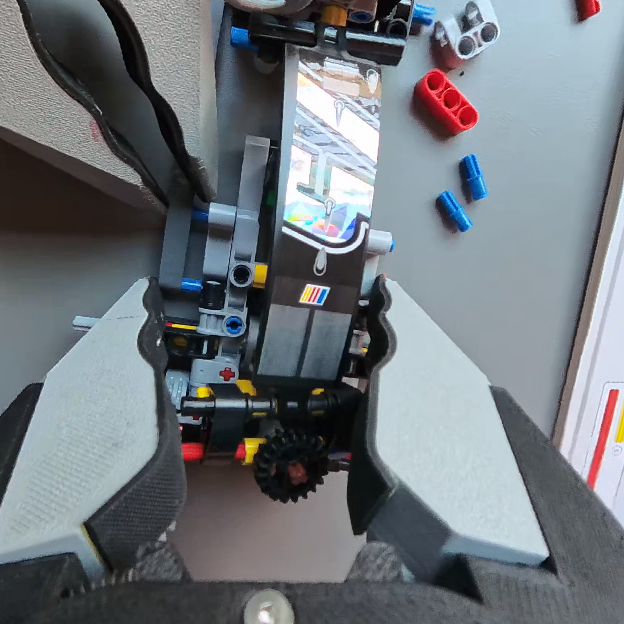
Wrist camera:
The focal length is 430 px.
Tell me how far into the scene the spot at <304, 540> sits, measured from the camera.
Approximately 181 mm.
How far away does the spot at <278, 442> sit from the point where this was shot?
Approximately 111 mm.
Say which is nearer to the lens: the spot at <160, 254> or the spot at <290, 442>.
The spot at <290, 442>.
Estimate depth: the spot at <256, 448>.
Approximately 114 mm.
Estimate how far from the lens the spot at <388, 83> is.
Approximately 152 mm.
